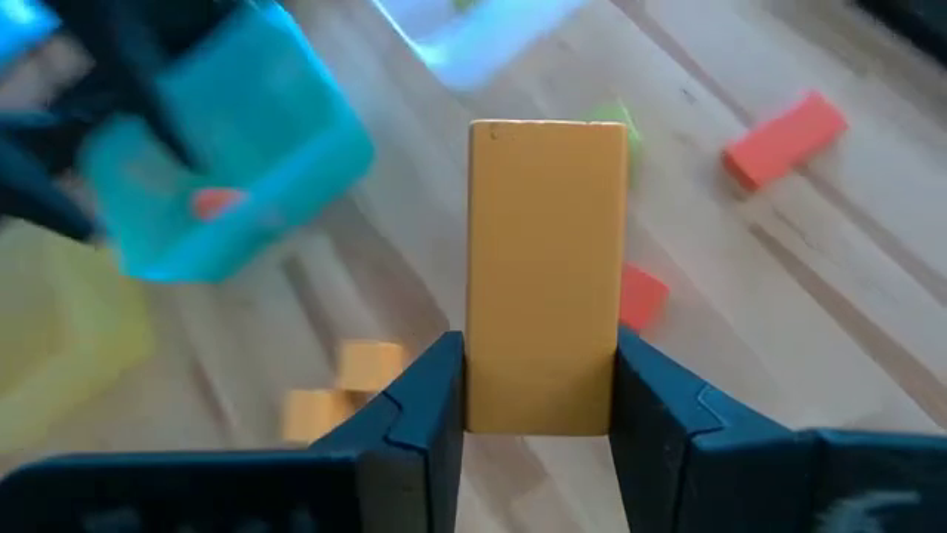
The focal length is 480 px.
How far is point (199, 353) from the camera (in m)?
0.366
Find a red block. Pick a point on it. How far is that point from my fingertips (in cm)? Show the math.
Where the fingertips would meet: at (528, 349), depth ≈ 10.9 cm
Red block: at (784, 141), depth ≈ 27.4 cm
Ahead = object depth − fingertip depth = 27.4 − 10.9 = 16.5 cm
Right of the fingertips ≈ 16.4 cm
Down from the fingertips ≈ -9.1 cm
Distance = √(ahead² + right² + down²) = √(16.5² + 16.4² + (-9.1)²) = 25.0 cm
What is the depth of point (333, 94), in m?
0.304
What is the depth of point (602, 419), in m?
0.091
